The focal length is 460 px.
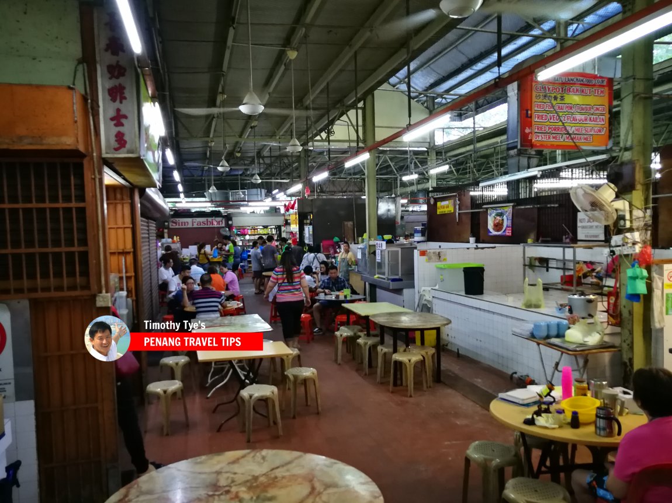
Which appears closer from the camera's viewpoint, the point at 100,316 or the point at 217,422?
the point at 100,316

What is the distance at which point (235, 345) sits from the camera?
5.36m

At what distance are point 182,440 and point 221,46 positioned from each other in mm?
5958

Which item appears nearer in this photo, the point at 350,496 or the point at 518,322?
the point at 350,496

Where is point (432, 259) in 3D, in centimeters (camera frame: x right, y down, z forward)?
(179, 16, 852)

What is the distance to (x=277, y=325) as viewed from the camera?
33.5 ft

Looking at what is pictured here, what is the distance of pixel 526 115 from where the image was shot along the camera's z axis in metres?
5.82

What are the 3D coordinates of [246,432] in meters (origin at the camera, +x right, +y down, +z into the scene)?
(-0.94, 1.89, 4.80)

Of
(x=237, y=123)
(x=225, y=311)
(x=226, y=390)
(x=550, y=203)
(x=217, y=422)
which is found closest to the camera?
(x=217, y=422)

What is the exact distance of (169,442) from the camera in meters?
4.74

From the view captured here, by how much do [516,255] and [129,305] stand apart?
6.76 m

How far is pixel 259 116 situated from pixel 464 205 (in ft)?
19.9

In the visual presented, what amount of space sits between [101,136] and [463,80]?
11367mm

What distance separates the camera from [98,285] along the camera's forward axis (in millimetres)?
3627

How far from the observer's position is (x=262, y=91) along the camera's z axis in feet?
32.8

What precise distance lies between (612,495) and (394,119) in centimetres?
1254

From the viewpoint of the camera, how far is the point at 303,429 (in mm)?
4949

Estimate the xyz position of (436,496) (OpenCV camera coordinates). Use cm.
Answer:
(79, 194, 362)

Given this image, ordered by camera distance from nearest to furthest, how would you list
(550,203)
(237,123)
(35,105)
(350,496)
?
(350,496) → (35,105) → (550,203) → (237,123)

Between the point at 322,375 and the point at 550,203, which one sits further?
the point at 550,203

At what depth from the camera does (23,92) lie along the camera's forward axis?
3.25 metres

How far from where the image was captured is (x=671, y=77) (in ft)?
28.7

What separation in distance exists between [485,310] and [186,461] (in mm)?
5204
